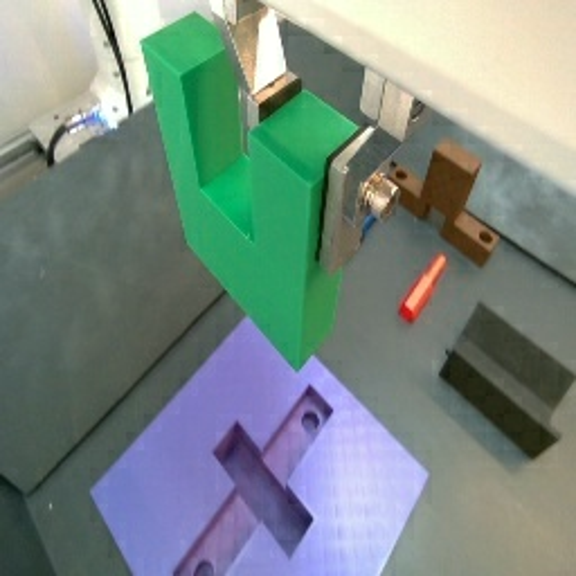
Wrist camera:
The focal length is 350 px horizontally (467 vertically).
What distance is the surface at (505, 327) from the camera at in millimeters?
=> 437 mm.
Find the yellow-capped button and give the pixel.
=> I can't see the yellow-capped button here.
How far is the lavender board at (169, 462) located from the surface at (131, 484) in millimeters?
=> roughly 37 mm
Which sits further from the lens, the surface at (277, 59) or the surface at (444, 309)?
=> I'd go with the surface at (444, 309).
